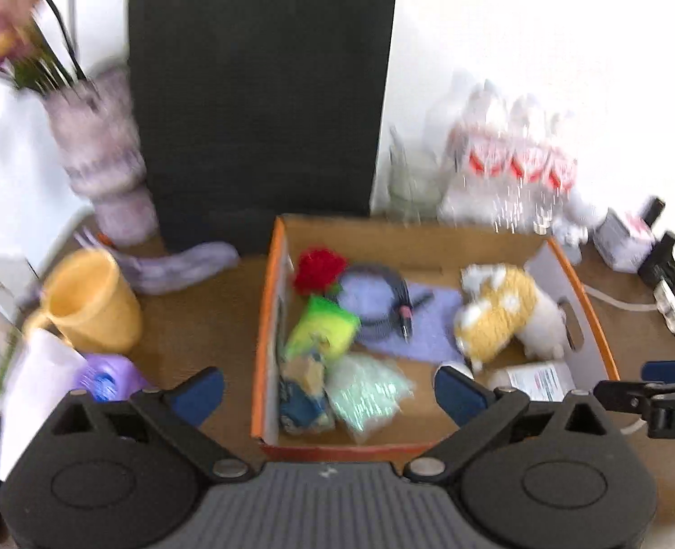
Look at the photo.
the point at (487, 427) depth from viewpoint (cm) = 7
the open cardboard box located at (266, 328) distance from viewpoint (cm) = 26
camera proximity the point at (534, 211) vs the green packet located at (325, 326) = green packet located at (325, 326)
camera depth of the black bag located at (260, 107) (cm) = 28
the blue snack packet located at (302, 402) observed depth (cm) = 26
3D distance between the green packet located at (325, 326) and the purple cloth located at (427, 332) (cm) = 11
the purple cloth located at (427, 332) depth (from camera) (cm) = 35
